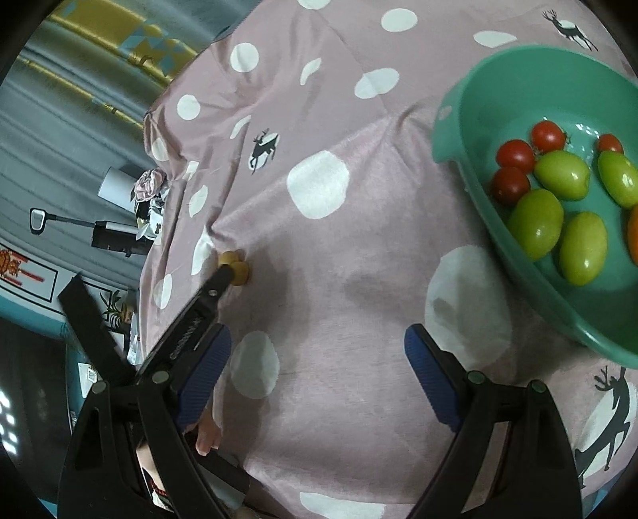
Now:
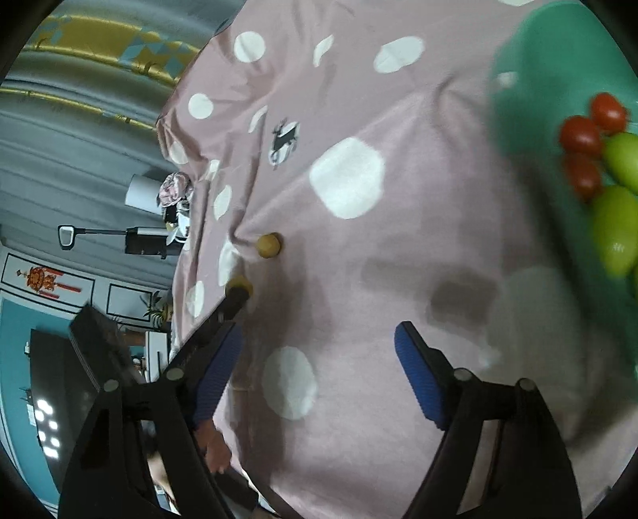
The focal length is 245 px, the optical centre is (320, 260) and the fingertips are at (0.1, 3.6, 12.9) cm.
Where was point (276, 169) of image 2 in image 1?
[254, 173]
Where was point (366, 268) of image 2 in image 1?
[328, 262]
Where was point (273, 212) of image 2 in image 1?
[249, 210]
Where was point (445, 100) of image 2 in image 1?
[405, 126]
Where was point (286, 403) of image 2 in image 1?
[252, 385]
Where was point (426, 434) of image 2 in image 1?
[389, 405]
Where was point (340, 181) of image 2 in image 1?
[311, 187]
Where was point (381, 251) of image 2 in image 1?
[340, 247]
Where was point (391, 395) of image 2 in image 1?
[352, 370]
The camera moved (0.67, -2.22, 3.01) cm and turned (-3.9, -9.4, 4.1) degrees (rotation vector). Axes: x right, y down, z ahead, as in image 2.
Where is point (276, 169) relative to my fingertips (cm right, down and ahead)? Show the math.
Same point in image 1: (254, 173)
Lens distortion: too large to triangulate
Estimated depth ~ 30.6 cm
Right of the camera ~ -5.8 cm
Down from the camera ~ -12.2 cm
Offset = (right, down, depth) - fingertips = (-5.8, -12.2, 30.6) - (0.1, 3.6, 12.9) = (-5.9, -15.8, 17.7) cm
Would the fingertips close on that exact spot? no
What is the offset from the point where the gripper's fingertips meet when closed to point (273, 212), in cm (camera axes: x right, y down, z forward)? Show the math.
Same point in image 1: (249, 210)
Lens distortion: too large to triangulate
Estimated depth ~ 24.8 cm
Right of the camera ~ -4.9 cm
Down from the camera ~ -5.0 cm
Offset = (right, down, depth) - fingertips = (-4.9, -5.0, 24.8) - (0.1, 3.6, 12.9) = (-5.0, -8.6, 11.9) cm
Would the fingertips close on that exact spot? no
